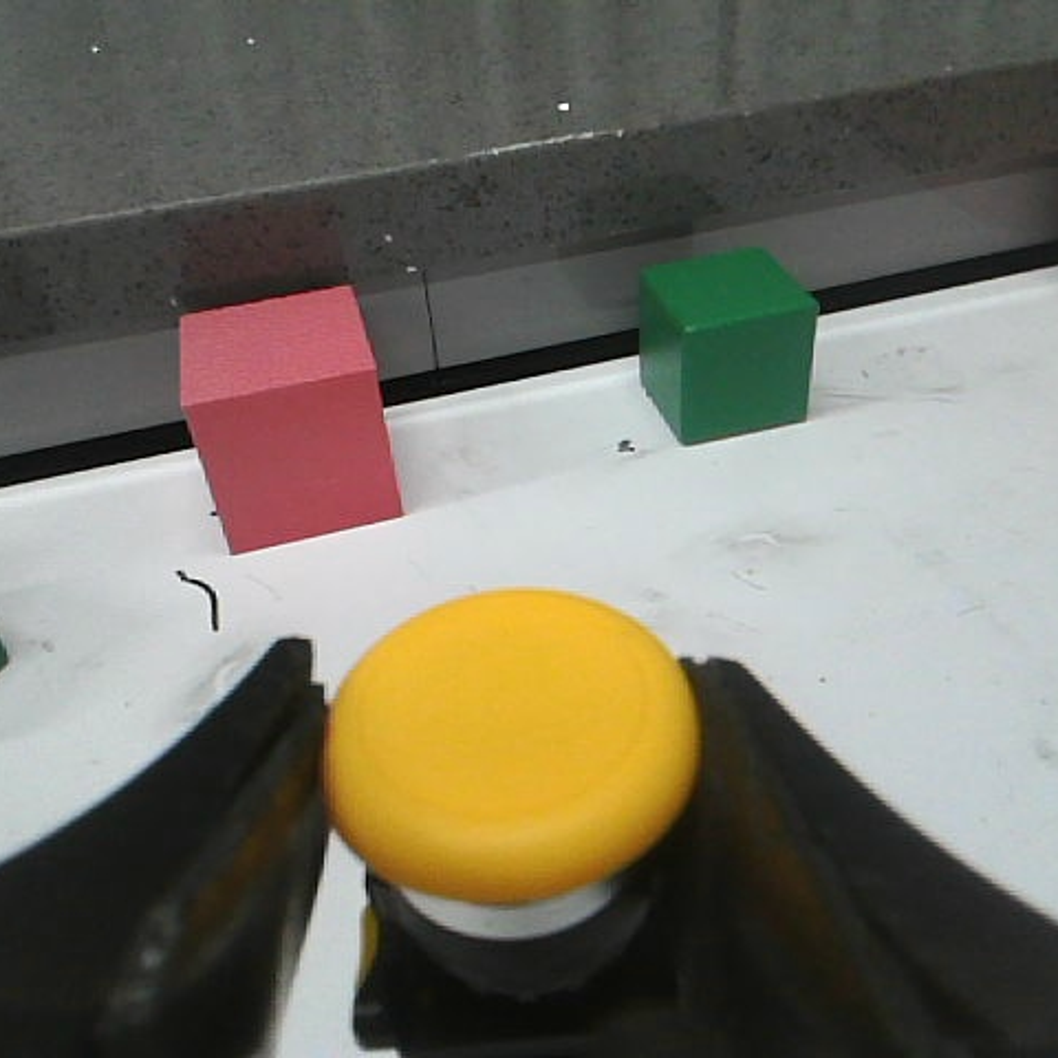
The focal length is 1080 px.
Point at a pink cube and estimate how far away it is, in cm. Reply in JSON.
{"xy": [283, 408], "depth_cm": 33.1}
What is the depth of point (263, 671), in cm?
10.8
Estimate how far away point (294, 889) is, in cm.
9.8
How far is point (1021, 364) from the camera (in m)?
0.410
